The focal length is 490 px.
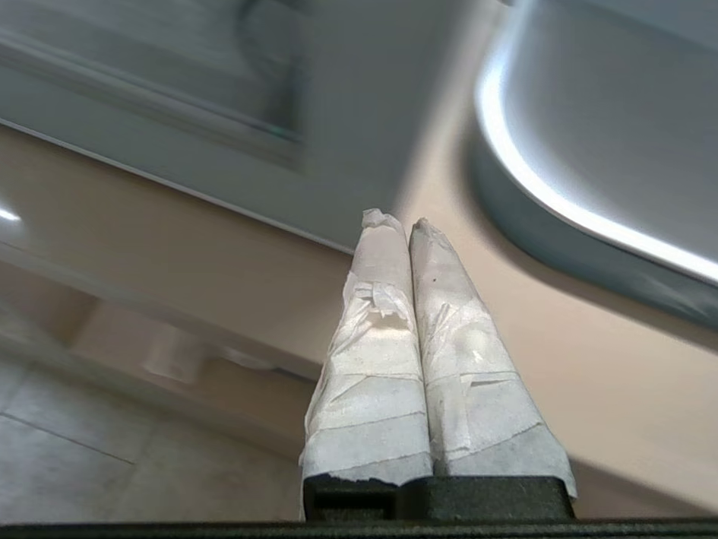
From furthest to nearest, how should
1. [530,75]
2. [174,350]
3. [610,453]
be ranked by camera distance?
1. [174,350]
2. [530,75]
3. [610,453]

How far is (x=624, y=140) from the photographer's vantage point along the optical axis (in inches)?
17.26

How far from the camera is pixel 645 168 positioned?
16.61 inches

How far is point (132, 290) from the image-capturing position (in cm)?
33.2

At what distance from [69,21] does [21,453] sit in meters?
1.099

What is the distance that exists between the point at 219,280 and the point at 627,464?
29.4 cm

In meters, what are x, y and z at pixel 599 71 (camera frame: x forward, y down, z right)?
(0.476, -0.193, 0.235)

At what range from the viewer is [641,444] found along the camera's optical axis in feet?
1.045

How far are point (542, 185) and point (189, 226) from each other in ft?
0.818

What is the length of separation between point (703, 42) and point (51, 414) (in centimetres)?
136.2

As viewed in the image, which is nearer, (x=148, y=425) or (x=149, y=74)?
(x=149, y=74)

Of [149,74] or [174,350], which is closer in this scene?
[149,74]

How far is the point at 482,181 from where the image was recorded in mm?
373

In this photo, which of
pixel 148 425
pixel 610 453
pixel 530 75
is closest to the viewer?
pixel 610 453

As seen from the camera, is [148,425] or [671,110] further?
[148,425]

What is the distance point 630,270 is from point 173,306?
313mm

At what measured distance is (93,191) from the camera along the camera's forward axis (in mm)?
359

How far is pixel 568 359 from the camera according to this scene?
1.116 ft

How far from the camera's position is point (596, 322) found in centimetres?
35.4

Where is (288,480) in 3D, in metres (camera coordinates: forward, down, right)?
(1.113, 0.474, -0.158)

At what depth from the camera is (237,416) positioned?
0.793m

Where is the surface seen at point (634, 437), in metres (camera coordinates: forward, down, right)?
(0.320, 0.110, 0.181)

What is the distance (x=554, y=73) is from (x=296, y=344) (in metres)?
0.351
